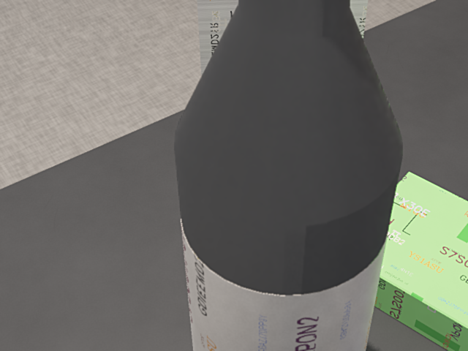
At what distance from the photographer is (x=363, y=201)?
0.783 ft

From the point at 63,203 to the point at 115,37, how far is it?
1.688m

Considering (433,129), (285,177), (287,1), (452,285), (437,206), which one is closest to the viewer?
(287,1)

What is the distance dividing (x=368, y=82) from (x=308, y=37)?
0.028 metres

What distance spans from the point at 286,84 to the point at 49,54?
6.384ft

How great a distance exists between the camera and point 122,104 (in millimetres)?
1929

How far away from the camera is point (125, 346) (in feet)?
1.382

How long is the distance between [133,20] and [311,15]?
6.665 feet

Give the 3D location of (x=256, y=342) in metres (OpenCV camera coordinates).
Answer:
(0.008, 0.060, 0.284)

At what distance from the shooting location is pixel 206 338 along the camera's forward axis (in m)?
0.305

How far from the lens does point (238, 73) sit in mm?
224

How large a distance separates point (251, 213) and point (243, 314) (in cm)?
5.3

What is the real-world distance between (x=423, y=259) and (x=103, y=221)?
193 millimetres

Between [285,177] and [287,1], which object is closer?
[287,1]

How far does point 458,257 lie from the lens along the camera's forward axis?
42.5cm

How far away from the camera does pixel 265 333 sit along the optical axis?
0.278 metres

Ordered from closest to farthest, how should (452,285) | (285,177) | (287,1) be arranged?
1. (287,1)
2. (285,177)
3. (452,285)

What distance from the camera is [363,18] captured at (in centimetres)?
42.9

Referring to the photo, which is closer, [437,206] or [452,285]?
[452,285]

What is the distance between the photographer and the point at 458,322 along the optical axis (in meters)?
0.397

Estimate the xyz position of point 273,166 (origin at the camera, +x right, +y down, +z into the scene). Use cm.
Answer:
(1.2, -0.3, 22.9)

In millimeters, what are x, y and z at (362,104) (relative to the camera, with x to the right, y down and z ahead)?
(38, -21, 230)
